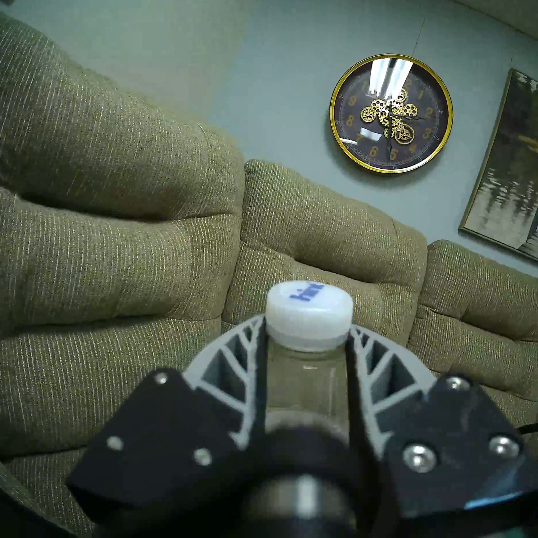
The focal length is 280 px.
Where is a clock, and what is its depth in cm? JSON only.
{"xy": [390, 104], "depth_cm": 131.9}
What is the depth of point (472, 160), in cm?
133.4
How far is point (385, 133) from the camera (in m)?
1.338
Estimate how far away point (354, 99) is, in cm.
133.4
